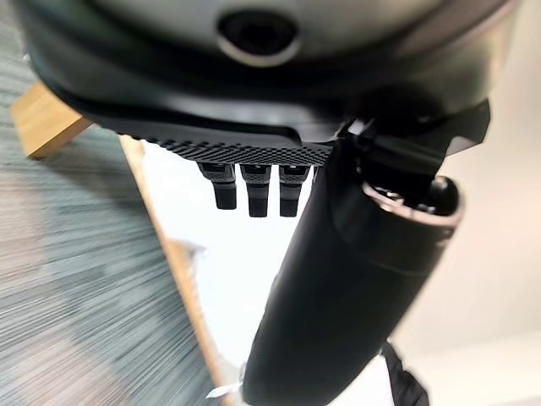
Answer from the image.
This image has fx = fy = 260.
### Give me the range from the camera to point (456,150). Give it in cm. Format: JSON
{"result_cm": 6.3}

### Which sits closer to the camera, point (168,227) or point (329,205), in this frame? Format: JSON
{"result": "point (329,205)"}

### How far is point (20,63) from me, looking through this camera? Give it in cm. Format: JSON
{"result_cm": 69.3}

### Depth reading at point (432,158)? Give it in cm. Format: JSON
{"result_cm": 5.7}

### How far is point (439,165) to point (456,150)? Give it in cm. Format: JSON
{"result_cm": 0.7}

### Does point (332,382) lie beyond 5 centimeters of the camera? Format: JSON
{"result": true}

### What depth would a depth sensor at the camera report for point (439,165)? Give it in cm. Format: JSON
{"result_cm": 6.1}

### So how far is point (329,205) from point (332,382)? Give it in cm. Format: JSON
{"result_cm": 5.4}

